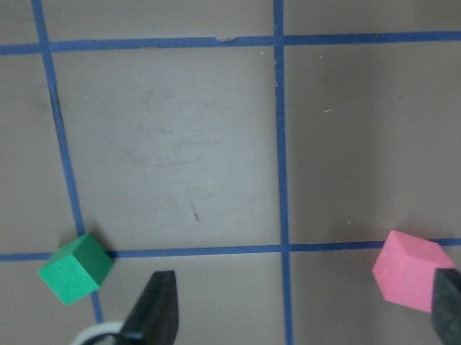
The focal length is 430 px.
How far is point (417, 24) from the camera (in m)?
0.424
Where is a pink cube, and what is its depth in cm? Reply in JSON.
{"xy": [409, 259], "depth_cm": 44.2}
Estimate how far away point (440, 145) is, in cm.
46.6
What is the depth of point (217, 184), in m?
0.480
